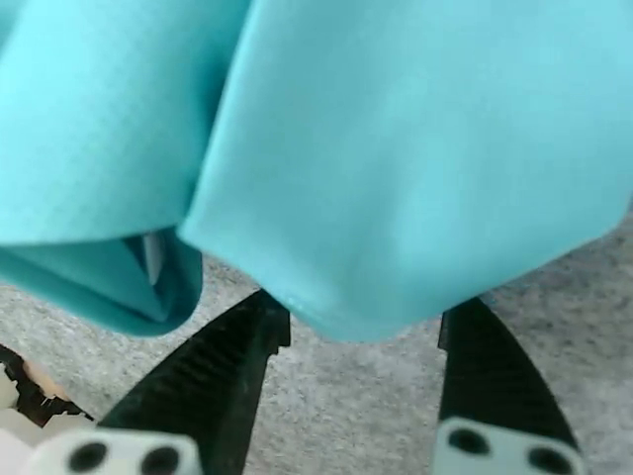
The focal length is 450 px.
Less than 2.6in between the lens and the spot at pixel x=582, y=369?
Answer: No
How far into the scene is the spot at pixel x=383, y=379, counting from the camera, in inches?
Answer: 5.8in
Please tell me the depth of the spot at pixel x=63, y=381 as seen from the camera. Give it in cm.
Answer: 22.4cm
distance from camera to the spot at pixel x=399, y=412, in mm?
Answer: 155mm
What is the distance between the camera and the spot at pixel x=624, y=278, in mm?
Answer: 95mm
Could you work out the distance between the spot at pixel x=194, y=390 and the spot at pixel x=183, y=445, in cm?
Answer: 1.4cm
